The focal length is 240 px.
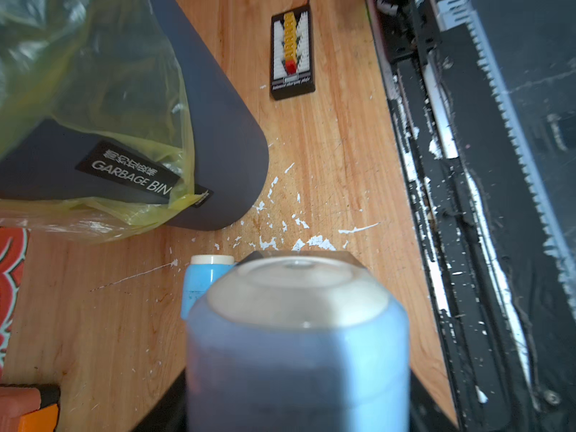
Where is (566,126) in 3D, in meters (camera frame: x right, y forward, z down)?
(0.303, 0.248, -0.091)

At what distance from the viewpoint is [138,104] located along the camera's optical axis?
0.483ft

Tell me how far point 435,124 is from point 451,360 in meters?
0.252

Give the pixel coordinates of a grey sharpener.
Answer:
[295,337]

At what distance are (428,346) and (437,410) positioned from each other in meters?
0.236

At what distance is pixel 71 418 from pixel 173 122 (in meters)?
0.468

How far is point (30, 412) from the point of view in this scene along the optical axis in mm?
355

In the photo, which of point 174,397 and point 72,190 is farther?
point 72,190

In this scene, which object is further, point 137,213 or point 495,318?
point 495,318

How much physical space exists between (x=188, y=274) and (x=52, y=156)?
0.510 feet

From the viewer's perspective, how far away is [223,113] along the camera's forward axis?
0.243 meters

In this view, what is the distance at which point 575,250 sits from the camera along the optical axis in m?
0.226

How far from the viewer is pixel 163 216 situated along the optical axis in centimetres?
21.1

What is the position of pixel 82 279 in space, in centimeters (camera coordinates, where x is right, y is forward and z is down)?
(-35.2, 43.4, 10.1)

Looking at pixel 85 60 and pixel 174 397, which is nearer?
pixel 174 397

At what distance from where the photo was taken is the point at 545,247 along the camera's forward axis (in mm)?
234

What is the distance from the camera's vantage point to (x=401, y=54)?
0.323 meters

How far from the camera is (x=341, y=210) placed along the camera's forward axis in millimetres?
310
